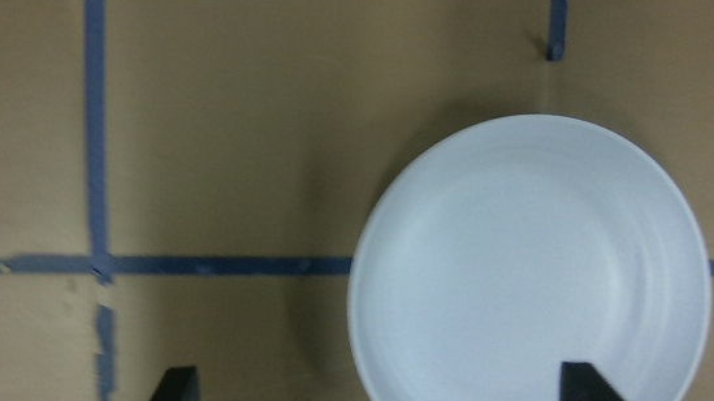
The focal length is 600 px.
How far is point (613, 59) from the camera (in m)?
0.341
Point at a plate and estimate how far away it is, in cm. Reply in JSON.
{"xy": [533, 245], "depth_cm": 34.2}
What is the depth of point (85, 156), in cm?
31.1
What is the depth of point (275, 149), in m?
0.322
